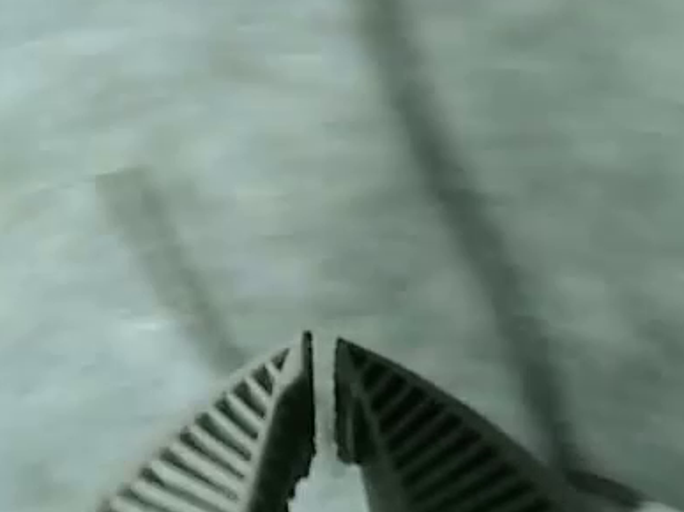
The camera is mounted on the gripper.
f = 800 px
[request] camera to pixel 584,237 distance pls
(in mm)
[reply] 146 millimetres.
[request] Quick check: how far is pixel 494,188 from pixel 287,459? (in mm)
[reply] 68 millimetres.
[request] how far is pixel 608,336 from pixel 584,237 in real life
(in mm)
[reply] 19 millimetres.
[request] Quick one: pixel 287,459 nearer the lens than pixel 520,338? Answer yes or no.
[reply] Yes.
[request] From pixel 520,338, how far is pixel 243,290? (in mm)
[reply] 53 millimetres.
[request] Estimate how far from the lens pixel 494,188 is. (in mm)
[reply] 148 millimetres.
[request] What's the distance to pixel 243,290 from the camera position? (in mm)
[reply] 154 millimetres.
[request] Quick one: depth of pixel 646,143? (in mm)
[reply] 145 millimetres.
